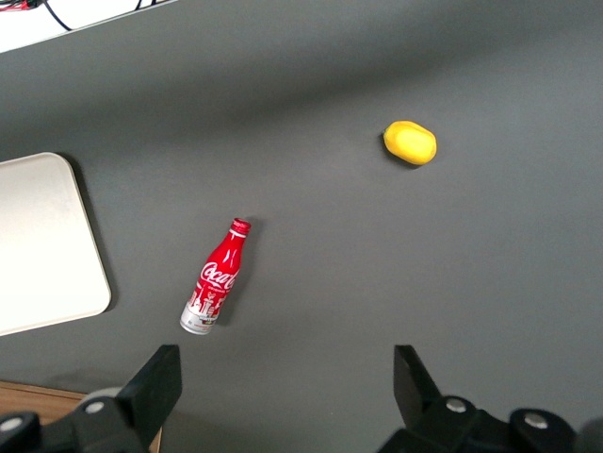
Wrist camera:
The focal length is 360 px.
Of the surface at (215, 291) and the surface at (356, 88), the surface at (356, 88) is lower.
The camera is 0.58 metres above the table.
